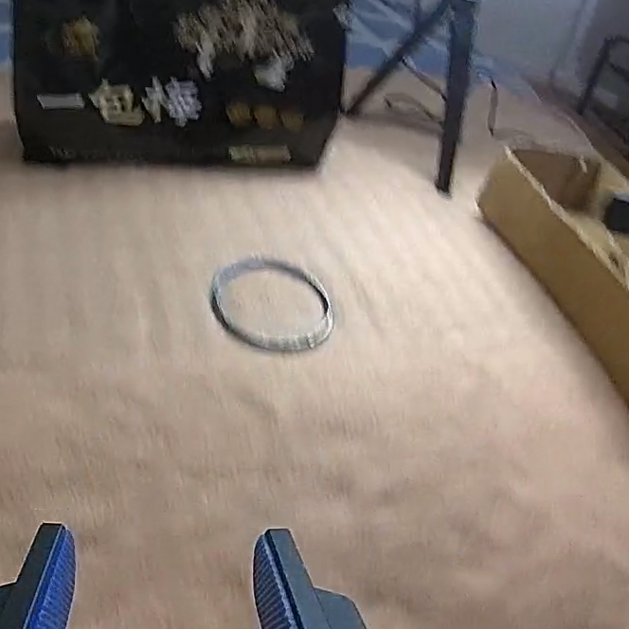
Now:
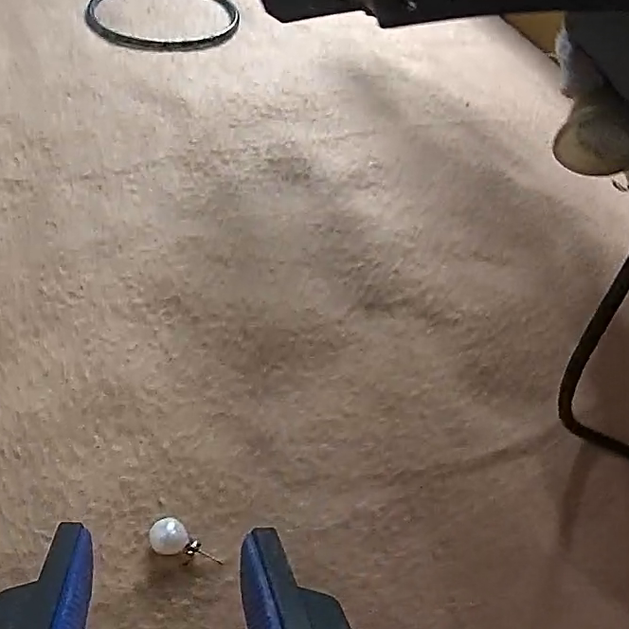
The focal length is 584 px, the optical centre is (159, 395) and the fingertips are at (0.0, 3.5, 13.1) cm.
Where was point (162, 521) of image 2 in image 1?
out of view
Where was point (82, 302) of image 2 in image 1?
[177, 570]
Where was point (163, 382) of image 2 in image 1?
out of view
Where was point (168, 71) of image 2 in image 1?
[267, 374]
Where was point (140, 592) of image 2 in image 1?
out of view
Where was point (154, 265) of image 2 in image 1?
[230, 553]
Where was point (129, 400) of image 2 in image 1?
out of view
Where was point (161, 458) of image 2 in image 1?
out of view
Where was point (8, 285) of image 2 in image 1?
[129, 548]
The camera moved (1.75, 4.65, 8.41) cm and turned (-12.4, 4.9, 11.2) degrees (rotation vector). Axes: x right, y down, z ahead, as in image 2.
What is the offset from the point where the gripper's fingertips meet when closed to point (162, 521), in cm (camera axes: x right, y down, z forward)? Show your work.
In image 1: out of view, so can't triangulate
Depth ≈ 13.4 cm
Right of the camera = (x - centre x) × depth / focal length = (162 - 159) × 13.4 / 584 = 0.1 cm
Down from the camera = (y - centre y) × depth / focal length = (521 - 395) × 13.4 / 584 = 2.9 cm
From the fingertips = (right, down, depth) - fingertips = (0.1, 2.9, 13.4) - (0.0, 3.5, 13.1) = (0.1, -0.6, 0.3) cm
Is that point where the fingertips would close? yes
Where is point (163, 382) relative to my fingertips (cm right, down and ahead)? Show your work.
In image 1: out of view, so can't triangulate
Depth ≈ 15.3 cm
Right of the camera = (x - centre x) × depth / focal length = (163 - 159) × 15.3 / 584 = 0.1 cm
Down from the camera = (y - centre y) × depth / focal length = (382 - 395) × 15.3 / 584 = -0.3 cm
From the fingertips = (right, down, depth) - fingertips = (0.1, -0.3, 15.3) - (0.0, 3.5, 13.1) = (0.1, -3.8, 2.2) cm
Is that point where the fingertips would close? no
